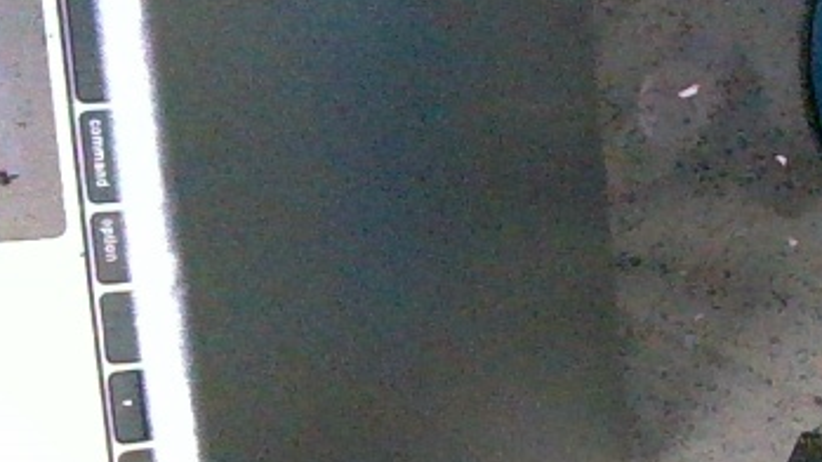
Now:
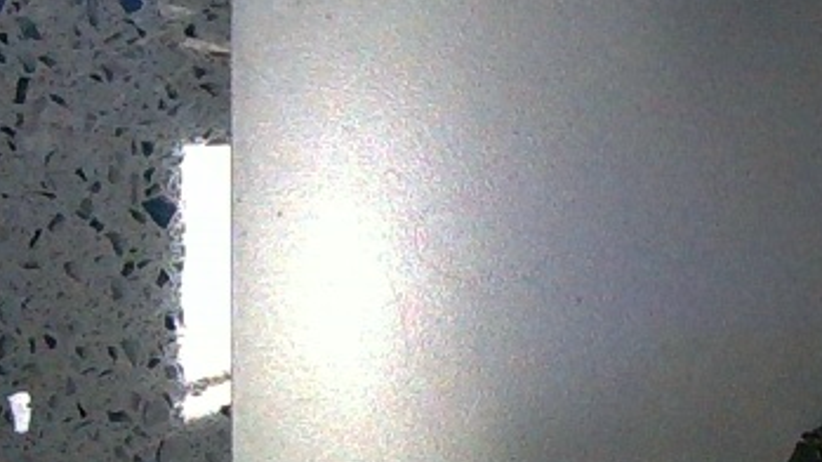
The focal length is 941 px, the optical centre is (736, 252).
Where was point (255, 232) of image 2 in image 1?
out of view
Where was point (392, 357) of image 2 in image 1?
out of view
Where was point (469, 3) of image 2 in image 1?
out of view
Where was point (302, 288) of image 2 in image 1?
out of view
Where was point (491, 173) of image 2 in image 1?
out of view
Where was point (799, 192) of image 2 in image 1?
out of view
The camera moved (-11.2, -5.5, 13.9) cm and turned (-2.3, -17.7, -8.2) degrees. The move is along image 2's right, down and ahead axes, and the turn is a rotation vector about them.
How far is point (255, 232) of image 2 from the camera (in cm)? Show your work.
In image 1: out of view, so can't triangulate
Estimated depth: about 10.4 cm
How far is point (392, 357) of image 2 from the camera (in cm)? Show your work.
In image 1: out of view, so can't triangulate
Estimated depth: about 10.3 cm
